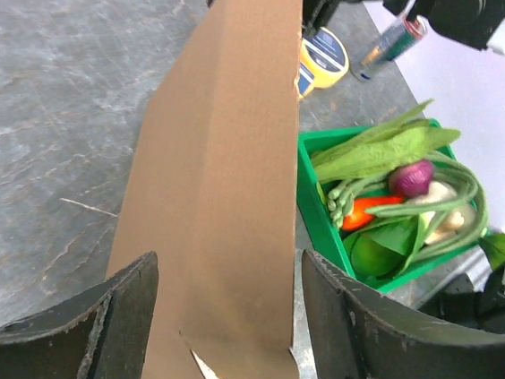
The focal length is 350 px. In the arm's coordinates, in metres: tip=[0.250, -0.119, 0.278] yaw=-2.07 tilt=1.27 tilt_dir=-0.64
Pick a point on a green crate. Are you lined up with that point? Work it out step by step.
Green crate: pixel (327, 238)
Spot straight below the gripper: (213, 267)
Error right in the image: about 0.248 m
Error up in the image: about 0.105 m
Image right, in the arm's axes = (cos(yaw), sin(yaw)) = (cos(-2.07), sin(-2.07)) = (-0.479, -0.878)
Image up, in the arm's axes = (-sin(yaw), cos(yaw)) = (0.878, -0.479)
Move = error right * image right + error up * image up = 0.248 * (-0.479, -0.878) + 0.105 * (0.878, -0.479) = (-0.027, -0.268) m
Goal = tip + move = (0.250, -0.119) + (-0.027, -0.268) = (0.223, -0.387) m
Length of the move = sqrt((-0.027)^2 + (-0.268)^2) = 0.269 m
Lined up (within 0.02 m)? 0.269 >= 0.02, so no
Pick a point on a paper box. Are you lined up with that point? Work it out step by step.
Paper box: pixel (209, 202)
Spot straight below the gripper: (213, 267)
Error right in the image: about -0.001 m
Error up in the image: about 0.035 m
Image right, in the arm's axes = (cos(yaw), sin(yaw)) = (cos(-2.07), sin(-2.07)) = (-0.479, -0.878)
Image up, in the arm's axes = (-sin(yaw), cos(yaw)) = (0.878, -0.479)
Move = error right * image right + error up * image up = -0.001 * (-0.479, -0.878) + 0.035 * (0.878, -0.479) = (0.031, -0.016) m
Goal = tip + move = (0.250, -0.119) + (0.031, -0.016) = (0.281, -0.135) m
Length of the move = sqrt(0.031^2 + (-0.016)^2) = 0.035 m
Lined up (within 0.02 m)? 0.035 >= 0.02, so no
